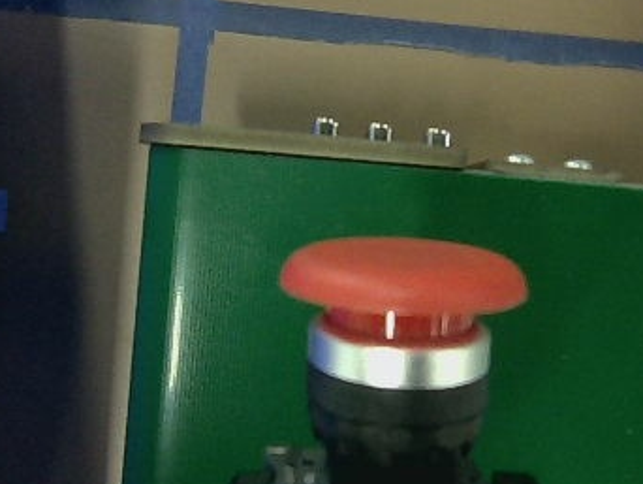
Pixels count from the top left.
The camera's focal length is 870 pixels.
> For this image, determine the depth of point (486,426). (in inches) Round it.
That's 8in.
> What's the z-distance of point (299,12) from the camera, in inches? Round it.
It's 11in away.
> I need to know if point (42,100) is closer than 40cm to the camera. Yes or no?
Yes
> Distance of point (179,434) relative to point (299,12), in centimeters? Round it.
The distance is about 14cm.
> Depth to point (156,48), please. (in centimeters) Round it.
28cm.
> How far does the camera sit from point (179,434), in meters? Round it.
The depth is 0.21m.
